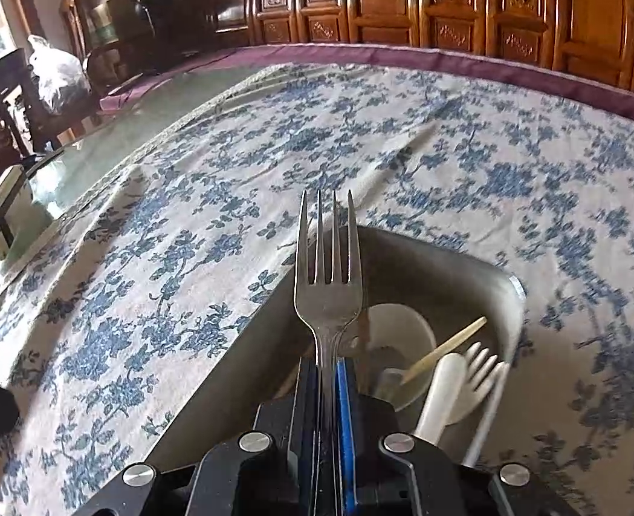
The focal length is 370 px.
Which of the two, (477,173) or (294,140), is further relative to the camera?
(294,140)

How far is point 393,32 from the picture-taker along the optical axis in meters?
1.087

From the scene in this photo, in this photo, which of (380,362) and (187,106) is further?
(187,106)

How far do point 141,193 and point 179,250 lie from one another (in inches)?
5.56

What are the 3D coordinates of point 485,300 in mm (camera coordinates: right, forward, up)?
(93, 190, -23)

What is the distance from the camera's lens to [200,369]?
227 millimetres

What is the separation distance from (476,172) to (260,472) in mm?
334

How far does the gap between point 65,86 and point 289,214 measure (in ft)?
5.553

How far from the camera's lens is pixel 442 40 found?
3.344 ft

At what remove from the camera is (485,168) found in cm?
33.4

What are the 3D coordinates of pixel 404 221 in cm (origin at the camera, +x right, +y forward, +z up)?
(7.0, 29.3, 2.9)

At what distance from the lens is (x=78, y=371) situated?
9.36 inches

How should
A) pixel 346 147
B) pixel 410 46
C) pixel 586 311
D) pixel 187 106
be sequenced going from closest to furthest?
pixel 586 311 → pixel 346 147 → pixel 187 106 → pixel 410 46

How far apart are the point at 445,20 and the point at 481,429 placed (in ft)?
4.061

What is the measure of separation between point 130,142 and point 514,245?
0.568 metres

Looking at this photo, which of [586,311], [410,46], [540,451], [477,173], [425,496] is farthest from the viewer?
[410,46]

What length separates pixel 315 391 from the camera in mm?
103

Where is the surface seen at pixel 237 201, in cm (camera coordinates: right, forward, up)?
(-7.7, 35.2, 5.5)

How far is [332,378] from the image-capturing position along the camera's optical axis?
119mm

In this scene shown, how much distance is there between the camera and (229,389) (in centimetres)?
17.4

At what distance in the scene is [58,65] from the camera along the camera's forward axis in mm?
1291

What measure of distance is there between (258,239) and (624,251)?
0.314 meters
